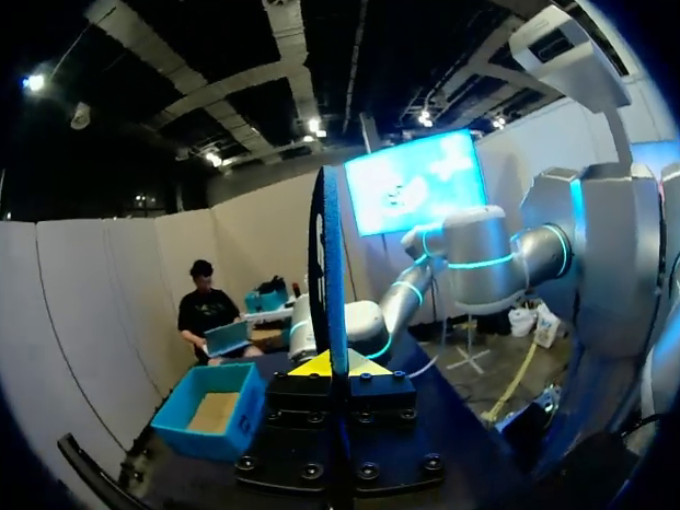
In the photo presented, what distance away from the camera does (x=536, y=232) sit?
1.111 ft

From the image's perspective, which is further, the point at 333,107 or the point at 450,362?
the point at 333,107

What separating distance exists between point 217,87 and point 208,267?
3176 millimetres

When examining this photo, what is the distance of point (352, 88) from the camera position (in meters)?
3.655

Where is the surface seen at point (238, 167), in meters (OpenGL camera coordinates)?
(-2.734, 2.353, -5.498)

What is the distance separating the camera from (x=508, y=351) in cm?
153.8

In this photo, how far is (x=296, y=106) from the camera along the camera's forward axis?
3.980m

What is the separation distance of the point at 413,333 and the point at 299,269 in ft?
4.715

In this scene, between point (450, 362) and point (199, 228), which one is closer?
point (450, 362)

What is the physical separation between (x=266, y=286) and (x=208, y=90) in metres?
3.487

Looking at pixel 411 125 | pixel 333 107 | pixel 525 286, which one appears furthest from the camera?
pixel 411 125

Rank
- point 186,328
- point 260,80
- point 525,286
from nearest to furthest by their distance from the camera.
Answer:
point 525,286, point 186,328, point 260,80

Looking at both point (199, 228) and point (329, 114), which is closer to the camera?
point (199, 228)

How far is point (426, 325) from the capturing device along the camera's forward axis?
2350mm

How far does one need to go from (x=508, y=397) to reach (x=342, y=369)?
1782mm

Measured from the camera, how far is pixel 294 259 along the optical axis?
8.141 ft

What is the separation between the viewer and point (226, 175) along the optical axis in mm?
5513

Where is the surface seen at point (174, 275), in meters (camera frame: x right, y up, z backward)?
(-1.855, -0.213, -2.112)

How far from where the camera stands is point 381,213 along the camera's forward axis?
5.835 feet

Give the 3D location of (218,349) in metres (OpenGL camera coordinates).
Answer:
(-0.888, -0.683, -1.418)

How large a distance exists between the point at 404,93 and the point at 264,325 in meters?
4.821

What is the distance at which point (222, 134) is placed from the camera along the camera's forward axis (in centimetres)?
413.6

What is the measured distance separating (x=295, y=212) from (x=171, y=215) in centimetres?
150.4
